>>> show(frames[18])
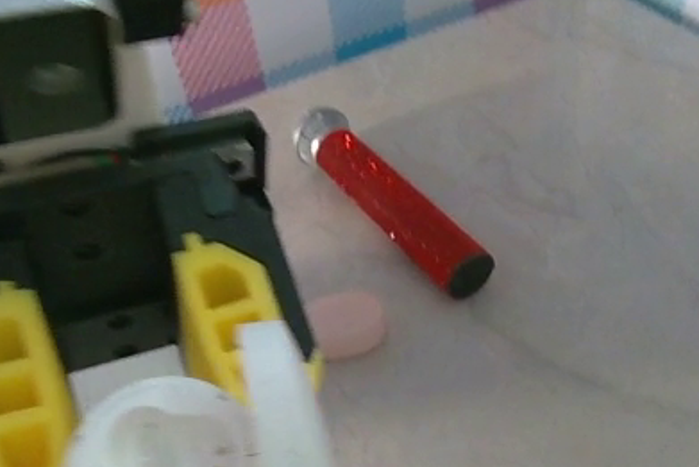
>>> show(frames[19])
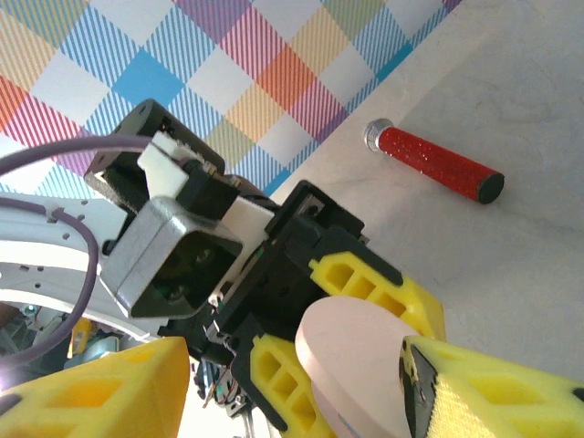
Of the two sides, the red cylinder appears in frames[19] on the right.
